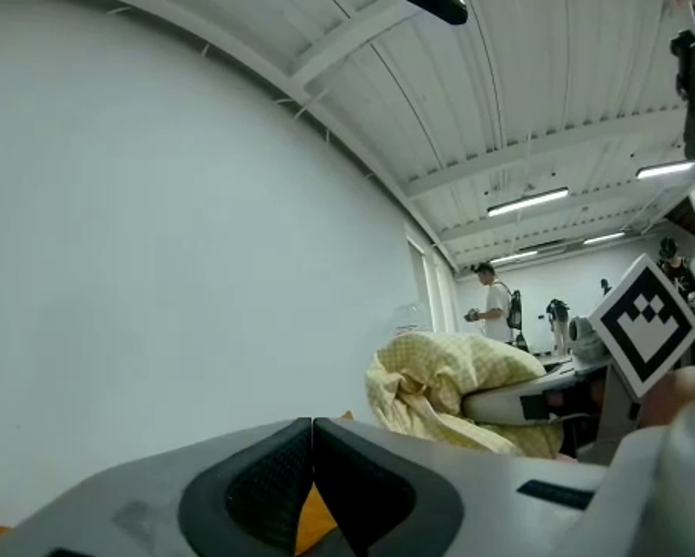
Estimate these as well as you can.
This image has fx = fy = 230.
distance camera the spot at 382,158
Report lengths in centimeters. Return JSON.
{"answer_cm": 220.8}
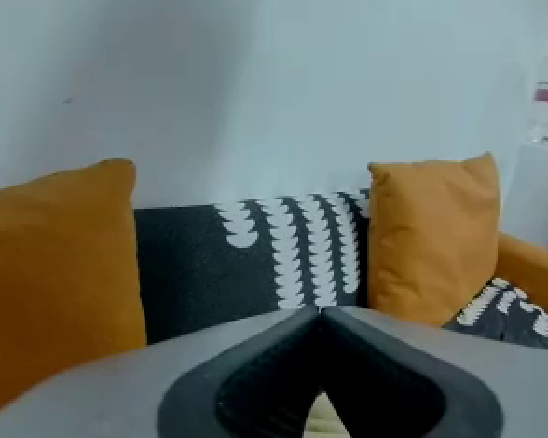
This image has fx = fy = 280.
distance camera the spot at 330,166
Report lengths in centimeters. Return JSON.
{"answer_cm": 49.9}
